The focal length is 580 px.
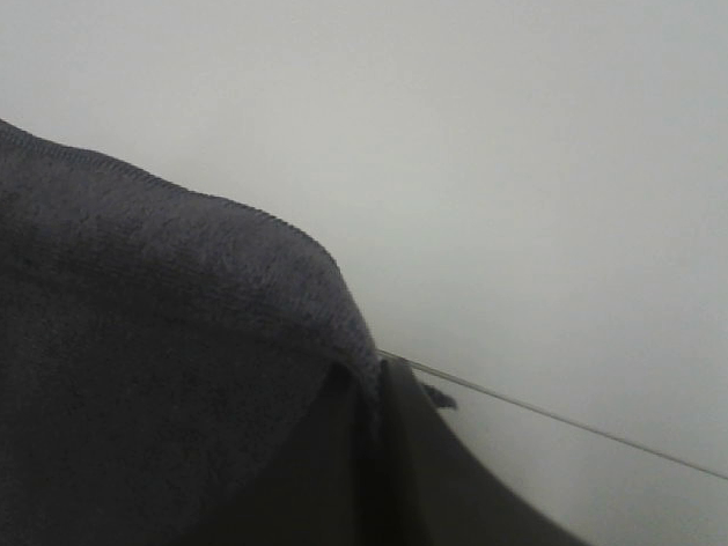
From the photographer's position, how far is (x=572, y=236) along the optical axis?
13.74 inches

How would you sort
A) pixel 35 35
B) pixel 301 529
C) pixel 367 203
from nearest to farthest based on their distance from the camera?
pixel 301 529, pixel 367 203, pixel 35 35

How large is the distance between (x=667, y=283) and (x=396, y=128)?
0.644 ft

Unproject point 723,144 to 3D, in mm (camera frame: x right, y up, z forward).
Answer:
(246, 88, 395)

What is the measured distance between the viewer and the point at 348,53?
17.70 inches

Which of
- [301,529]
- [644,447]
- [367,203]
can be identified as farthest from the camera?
[367,203]

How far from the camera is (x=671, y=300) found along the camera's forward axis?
325 millimetres

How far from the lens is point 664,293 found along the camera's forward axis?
1.073ft

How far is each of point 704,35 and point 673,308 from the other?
281 mm

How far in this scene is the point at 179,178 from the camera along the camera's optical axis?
0.372 meters

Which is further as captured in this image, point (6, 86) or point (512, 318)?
point (6, 86)

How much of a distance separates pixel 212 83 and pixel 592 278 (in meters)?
0.296

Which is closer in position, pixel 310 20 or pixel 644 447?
pixel 644 447

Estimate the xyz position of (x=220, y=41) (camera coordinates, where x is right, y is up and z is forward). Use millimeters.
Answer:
(-114, 184, 457)

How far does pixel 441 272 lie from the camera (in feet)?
1.094

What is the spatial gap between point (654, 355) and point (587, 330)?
0.114 ft

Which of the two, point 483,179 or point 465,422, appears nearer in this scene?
point 465,422

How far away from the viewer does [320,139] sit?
39.4 cm

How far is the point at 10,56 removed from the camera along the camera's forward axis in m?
0.440

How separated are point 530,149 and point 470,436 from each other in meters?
0.205

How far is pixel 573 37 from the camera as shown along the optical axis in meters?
0.466

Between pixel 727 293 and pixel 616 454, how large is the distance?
0.405ft

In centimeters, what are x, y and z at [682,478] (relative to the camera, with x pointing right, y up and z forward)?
(14.6, -9.4, 27.1)
